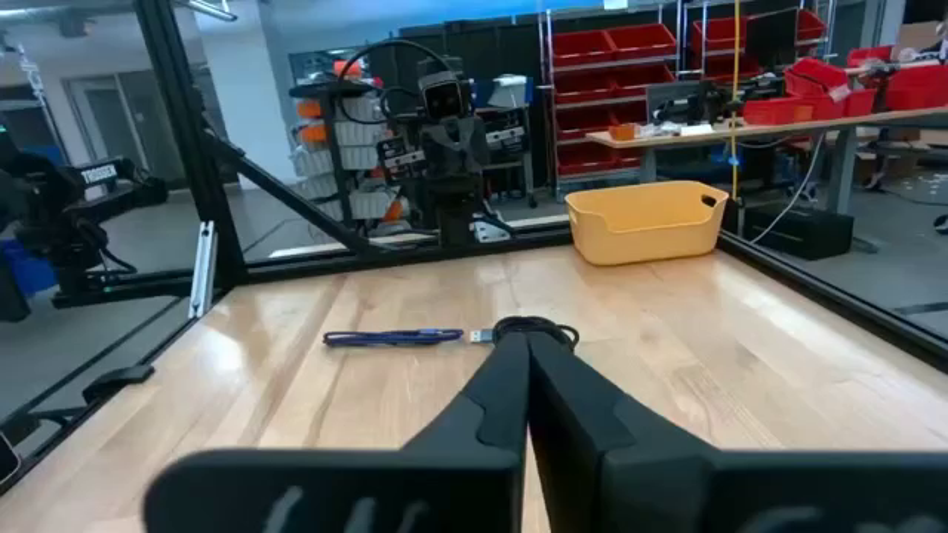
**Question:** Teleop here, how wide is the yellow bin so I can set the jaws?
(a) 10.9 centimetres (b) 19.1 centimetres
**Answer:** b

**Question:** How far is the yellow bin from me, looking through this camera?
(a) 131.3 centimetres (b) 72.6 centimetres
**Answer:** b

